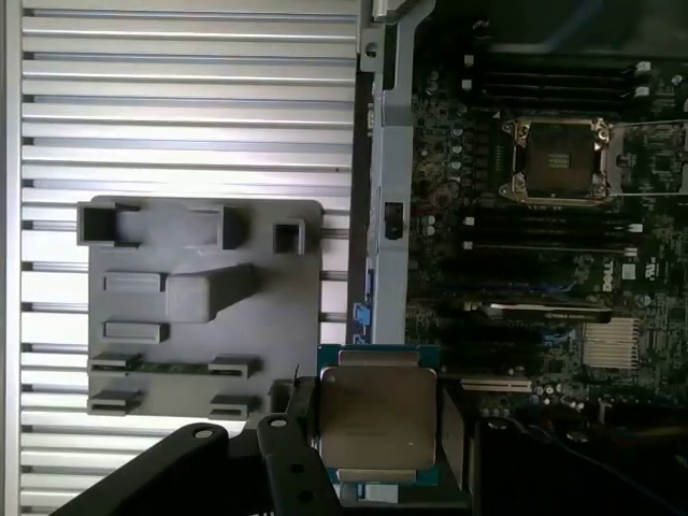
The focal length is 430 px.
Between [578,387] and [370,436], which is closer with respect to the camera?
[370,436]

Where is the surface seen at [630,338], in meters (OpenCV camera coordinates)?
(0.252, 0.066, 0.371)

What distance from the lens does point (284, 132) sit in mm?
395

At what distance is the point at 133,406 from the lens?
15.65 inches

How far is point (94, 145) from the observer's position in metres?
0.400

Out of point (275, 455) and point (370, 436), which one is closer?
point (275, 455)

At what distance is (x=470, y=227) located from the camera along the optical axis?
1.199ft

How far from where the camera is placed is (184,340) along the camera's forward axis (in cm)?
40.0

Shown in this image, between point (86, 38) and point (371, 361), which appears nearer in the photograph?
point (371, 361)

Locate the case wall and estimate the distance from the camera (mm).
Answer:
(387, 160), 224 mm

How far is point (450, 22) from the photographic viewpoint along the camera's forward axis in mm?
322

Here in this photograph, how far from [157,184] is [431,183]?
0.837ft

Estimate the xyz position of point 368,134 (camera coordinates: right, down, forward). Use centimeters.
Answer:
(2.0, -11.2, 37.1)

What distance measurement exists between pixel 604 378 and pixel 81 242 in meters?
0.474

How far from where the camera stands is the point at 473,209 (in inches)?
14.57

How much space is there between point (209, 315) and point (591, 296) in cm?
32.4

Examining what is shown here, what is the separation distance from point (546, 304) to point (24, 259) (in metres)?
0.468

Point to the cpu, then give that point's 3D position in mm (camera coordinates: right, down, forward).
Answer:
[376,420], at (12, 58, 155)

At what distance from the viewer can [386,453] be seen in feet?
0.510
